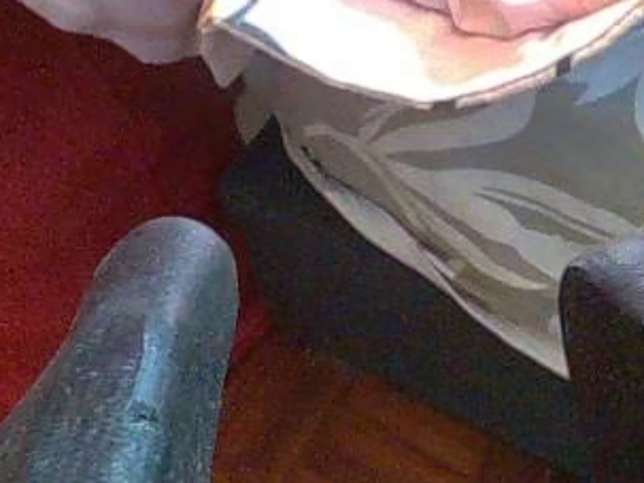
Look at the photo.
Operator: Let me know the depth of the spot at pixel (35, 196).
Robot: 54.4 cm.
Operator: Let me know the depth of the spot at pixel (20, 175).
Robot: 53.0 cm.
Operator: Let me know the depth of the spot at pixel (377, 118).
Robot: 43.4 cm.
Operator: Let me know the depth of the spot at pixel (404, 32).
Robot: 35.7 cm.
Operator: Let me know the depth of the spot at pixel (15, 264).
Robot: 55.9 cm.
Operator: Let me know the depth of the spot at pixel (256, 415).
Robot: 73.3 cm.
